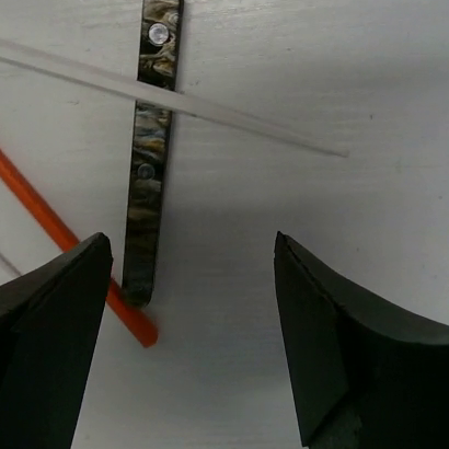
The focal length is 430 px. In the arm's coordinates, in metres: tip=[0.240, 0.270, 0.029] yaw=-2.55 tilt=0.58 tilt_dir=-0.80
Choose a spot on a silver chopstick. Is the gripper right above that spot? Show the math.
Silver chopstick: at (79, 77)
Where the gripper would land: (199, 228)
Offset right in the picture ≈ -0.041 m
Offset up in the picture ≈ 0.055 m
Picture right, in the arm's axes = (cos(yaw), sin(yaw)) = (cos(-2.55), sin(-2.55)) = (-0.830, -0.558)
Picture up, in the arm's axes = (-sin(yaw), cos(yaw)) = (0.558, -0.830)
Move = offset right × picture right + offset up × picture up = -0.041 × (-0.830, -0.558) + 0.055 × (0.558, -0.830) = (0.065, -0.023) m
New position = tip + move = (0.240, 0.270) + (0.065, -0.023) = (0.305, 0.247) m
Distance to move = √(0.065² + (-0.023)²) = 0.069 m
Lined up (within 0.02 m)? 0.069 ≥ 0.02, so no
